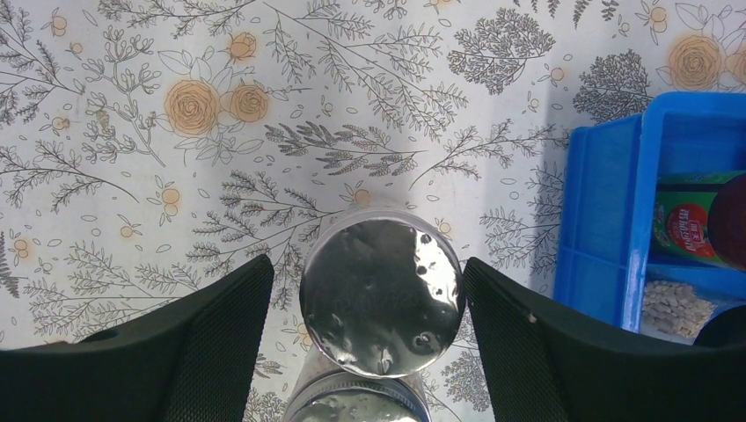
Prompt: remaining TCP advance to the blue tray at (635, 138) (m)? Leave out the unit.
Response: 0.077

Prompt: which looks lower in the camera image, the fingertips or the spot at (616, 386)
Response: the spot at (616, 386)

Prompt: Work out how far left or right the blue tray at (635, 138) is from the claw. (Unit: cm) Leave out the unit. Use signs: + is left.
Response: -14.0

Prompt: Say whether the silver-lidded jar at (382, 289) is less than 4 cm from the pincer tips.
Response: yep

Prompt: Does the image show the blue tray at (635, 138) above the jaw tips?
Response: yep

